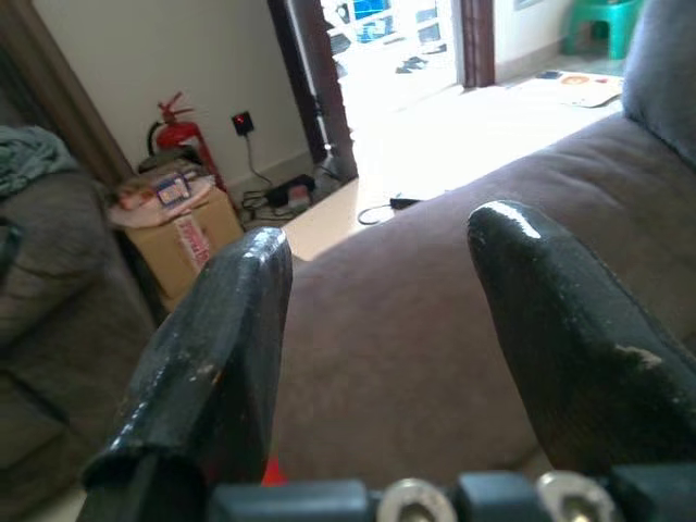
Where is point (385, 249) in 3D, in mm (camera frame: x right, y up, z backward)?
(42, 6, -448)

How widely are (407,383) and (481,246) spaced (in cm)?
28.3

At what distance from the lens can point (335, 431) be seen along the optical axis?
0.349m

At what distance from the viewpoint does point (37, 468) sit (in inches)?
33.35

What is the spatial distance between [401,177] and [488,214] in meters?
0.965

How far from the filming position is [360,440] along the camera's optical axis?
1.127 feet

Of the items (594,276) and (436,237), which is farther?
(436,237)

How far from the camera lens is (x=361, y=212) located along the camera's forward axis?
0.951 metres

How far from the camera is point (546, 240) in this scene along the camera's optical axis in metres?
0.073

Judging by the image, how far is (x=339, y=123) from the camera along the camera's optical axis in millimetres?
1027

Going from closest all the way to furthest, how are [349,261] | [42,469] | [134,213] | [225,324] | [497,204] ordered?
[225,324] → [497,204] → [349,261] → [42,469] → [134,213]

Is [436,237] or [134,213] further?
[134,213]

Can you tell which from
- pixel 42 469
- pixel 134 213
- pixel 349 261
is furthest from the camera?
pixel 134 213

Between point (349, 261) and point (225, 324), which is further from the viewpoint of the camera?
point (349, 261)

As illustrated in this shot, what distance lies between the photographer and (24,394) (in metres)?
0.791

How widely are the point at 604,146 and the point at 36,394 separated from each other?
101.3 centimetres

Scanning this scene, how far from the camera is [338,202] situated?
101.0cm

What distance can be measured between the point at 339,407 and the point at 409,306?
0.108 meters

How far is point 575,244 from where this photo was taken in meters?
0.072

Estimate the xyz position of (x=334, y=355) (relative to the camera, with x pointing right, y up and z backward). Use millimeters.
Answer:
(-9, -85, -373)

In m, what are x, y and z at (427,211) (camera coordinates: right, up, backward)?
(0.095, 0.050, -0.498)

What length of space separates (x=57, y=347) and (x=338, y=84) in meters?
0.782

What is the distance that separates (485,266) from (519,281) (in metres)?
0.019
